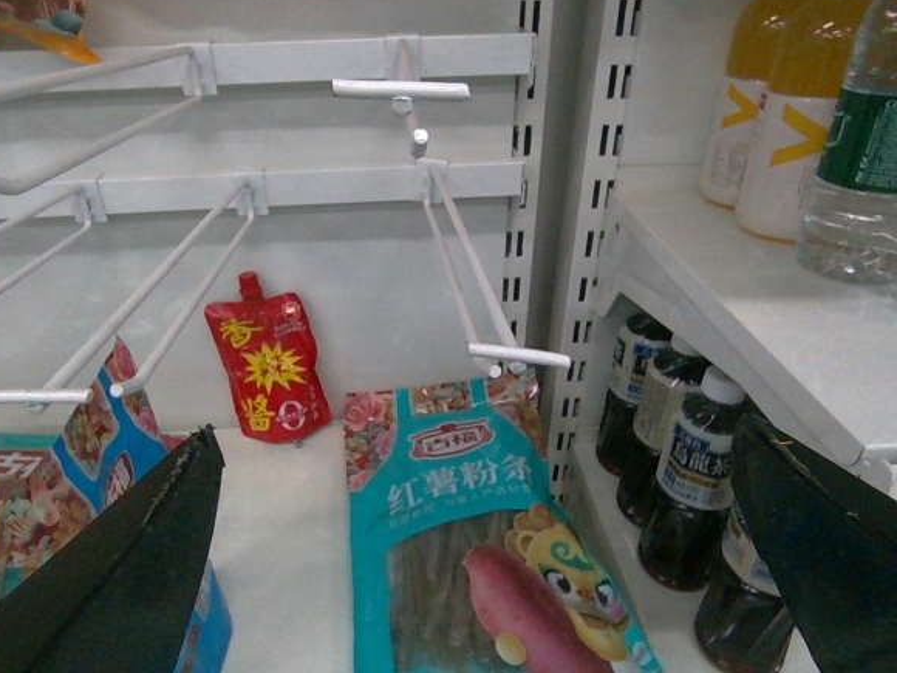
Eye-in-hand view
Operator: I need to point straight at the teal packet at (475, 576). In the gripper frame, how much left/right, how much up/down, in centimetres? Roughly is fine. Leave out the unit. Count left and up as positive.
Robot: -3, -31
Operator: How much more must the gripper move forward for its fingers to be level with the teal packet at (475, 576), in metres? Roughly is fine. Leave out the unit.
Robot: 0.21
